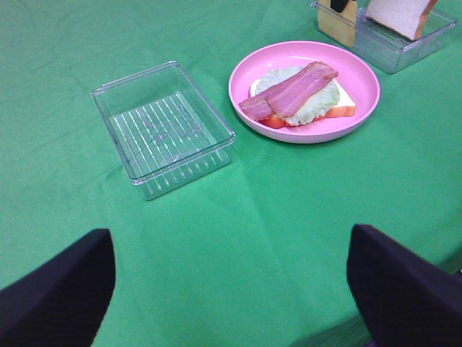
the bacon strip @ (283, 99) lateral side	right
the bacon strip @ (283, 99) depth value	19.3 inches
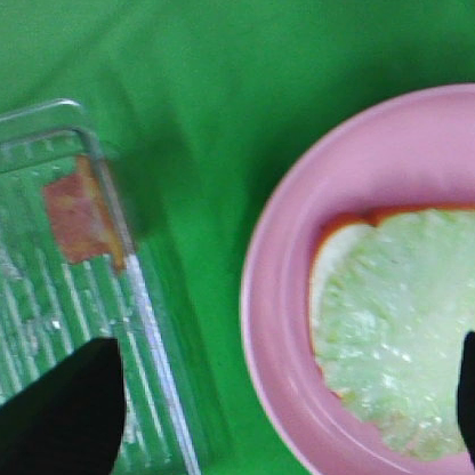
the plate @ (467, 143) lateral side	right
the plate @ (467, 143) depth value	10.4 inches
